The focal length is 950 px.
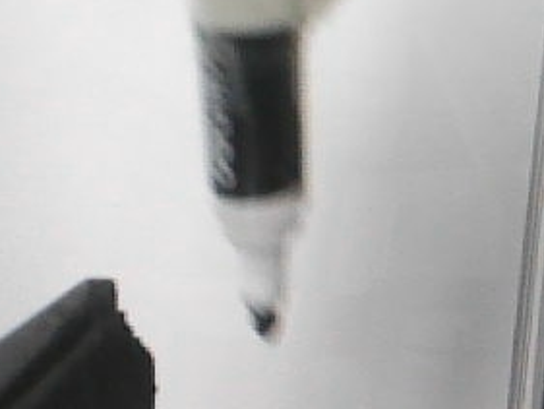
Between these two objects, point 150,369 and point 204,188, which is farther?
point 204,188

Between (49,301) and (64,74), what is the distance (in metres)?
0.080

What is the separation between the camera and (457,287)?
40.6cm

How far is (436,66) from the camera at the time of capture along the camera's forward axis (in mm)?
407

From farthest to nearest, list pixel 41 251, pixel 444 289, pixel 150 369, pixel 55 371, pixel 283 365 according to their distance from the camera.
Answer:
pixel 444 289
pixel 283 365
pixel 41 251
pixel 150 369
pixel 55 371

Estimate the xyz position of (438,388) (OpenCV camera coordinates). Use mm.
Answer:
(69, 77, 398)

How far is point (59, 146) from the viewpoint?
1.144 feet

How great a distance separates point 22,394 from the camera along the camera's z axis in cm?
8.6

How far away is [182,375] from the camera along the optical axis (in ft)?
1.168

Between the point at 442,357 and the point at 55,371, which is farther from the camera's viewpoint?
the point at 442,357

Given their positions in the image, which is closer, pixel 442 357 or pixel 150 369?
pixel 150 369

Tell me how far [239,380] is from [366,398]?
5.5 centimetres

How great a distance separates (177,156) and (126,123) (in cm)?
2.2

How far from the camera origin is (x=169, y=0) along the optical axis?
369 millimetres

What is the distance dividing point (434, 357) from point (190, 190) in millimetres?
125

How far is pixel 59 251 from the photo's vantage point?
0.345 metres

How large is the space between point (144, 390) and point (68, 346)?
21 mm

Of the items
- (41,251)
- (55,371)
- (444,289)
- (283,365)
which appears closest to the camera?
(55,371)

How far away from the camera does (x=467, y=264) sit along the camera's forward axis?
408 mm

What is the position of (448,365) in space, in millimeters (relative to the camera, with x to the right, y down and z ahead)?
(74, 68, 400)

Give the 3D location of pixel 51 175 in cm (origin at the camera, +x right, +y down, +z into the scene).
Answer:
(-7.6, -1.1, 34.6)

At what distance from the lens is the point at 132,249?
354 mm

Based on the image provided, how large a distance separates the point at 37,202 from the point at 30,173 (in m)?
0.010
